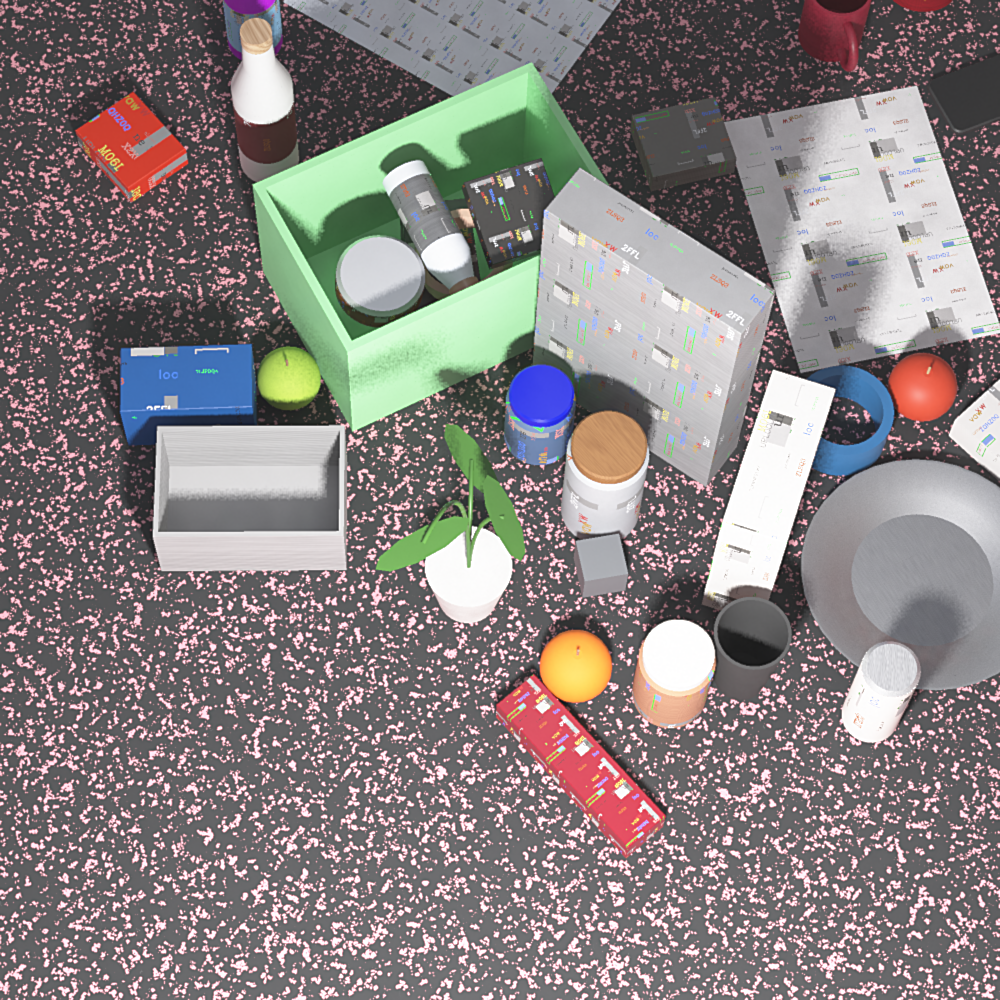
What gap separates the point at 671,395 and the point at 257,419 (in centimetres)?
41.9

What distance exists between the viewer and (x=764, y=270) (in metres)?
2.668

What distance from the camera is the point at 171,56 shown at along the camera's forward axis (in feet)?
9.036

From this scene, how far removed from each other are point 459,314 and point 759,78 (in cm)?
49.6

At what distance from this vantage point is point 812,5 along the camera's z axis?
2705 mm

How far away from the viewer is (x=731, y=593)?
97.31 inches

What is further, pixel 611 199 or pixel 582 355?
pixel 582 355

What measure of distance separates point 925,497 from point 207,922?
0.798m

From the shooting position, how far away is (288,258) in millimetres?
2495

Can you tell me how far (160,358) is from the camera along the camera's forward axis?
252.5cm

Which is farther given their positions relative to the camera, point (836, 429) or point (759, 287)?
point (836, 429)

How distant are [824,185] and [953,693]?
55.9cm

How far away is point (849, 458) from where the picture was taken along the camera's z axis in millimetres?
2541

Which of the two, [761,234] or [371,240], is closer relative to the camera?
[371,240]

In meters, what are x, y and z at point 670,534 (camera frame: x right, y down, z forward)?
(0.165, 0.033, 2.548)

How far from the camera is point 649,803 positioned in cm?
240.1

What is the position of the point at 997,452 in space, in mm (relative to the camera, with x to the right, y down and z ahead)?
(481, -46, 2552)

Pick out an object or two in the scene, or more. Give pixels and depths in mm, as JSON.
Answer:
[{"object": "box", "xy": [580, 766], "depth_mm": 2413}, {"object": "jar", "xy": [604, 475], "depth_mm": 2404}]
